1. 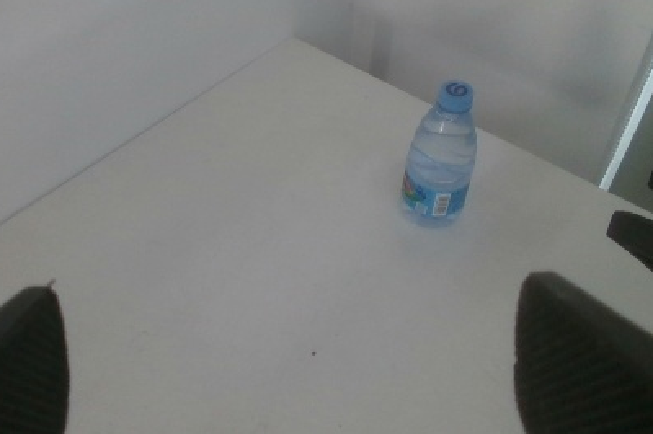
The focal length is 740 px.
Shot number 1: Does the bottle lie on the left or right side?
right

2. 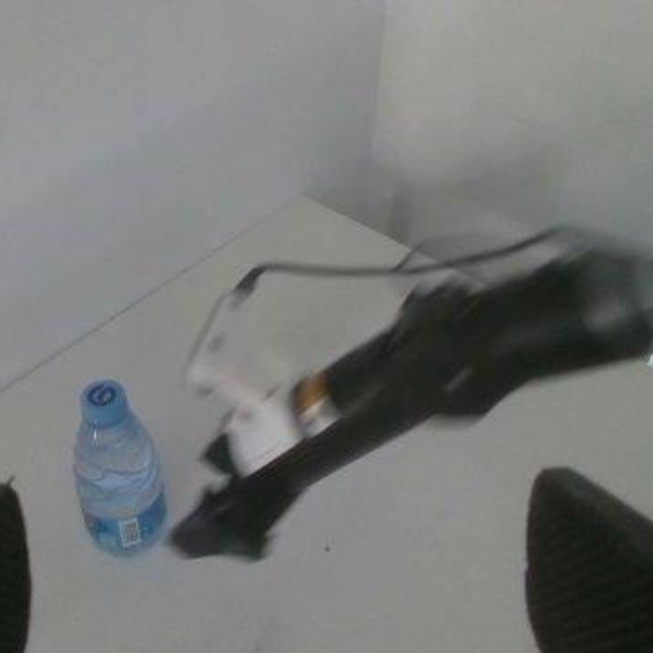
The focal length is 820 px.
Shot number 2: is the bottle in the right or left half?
left

